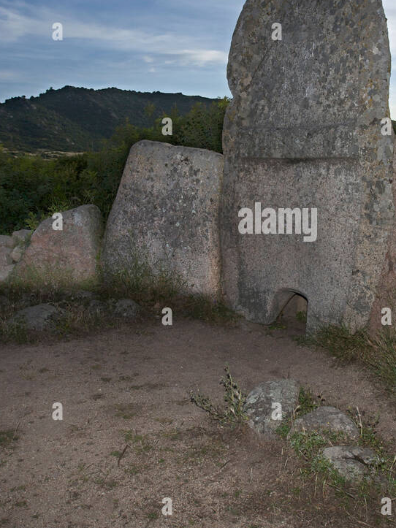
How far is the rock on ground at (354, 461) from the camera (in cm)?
373.4
